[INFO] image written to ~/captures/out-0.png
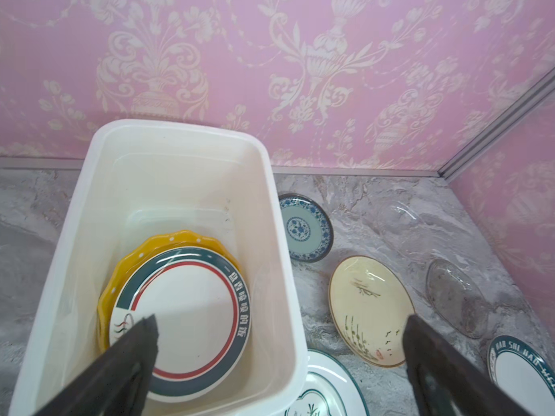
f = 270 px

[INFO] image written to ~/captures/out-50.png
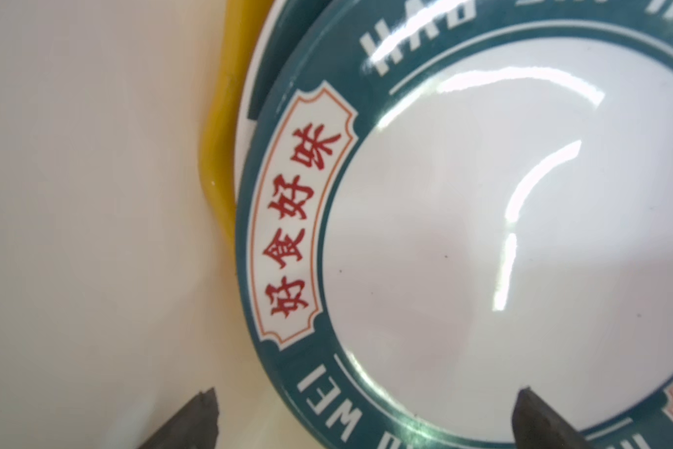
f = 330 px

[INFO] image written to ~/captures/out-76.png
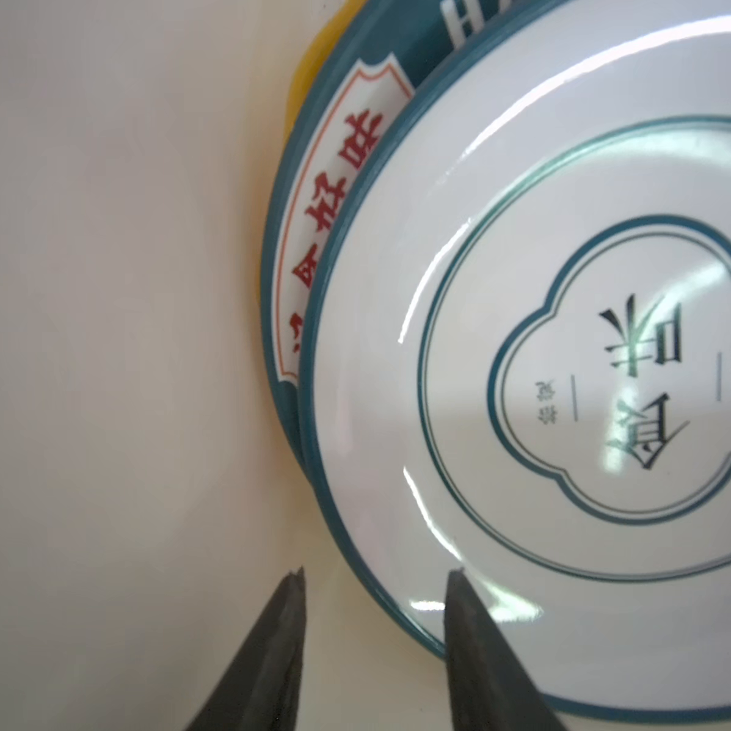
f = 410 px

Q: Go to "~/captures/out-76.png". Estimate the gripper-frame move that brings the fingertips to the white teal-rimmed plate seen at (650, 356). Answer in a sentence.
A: To land the fingertips on the white teal-rimmed plate seen at (650, 356), translate the gripper 7.9 cm to the right, 3.6 cm up and 4.3 cm forward.
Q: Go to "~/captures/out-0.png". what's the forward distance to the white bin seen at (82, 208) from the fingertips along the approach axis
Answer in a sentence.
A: The gripper's remaining advance to be level with the white bin seen at (82, 208) is 17.9 cm.
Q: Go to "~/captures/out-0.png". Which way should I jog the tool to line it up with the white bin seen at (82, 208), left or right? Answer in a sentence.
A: Horizontally, the white bin seen at (82, 208) is offset from the gripper to the left.
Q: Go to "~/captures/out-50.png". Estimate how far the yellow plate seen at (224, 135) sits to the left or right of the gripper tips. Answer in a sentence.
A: To line the gripper up with the yellow plate seen at (224, 135), it needs to move 4.1 cm to the left.
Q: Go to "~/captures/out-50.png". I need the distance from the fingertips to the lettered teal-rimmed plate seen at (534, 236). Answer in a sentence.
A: The lettered teal-rimmed plate seen at (534, 236) is located 7.3 cm from the end effector's fingertips.
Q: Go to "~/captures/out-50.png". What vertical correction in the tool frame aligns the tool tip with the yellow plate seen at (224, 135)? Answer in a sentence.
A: In the gripper frame, the vertical correction needed to align with the yellow plate seen at (224, 135) is 6.5 cm up.
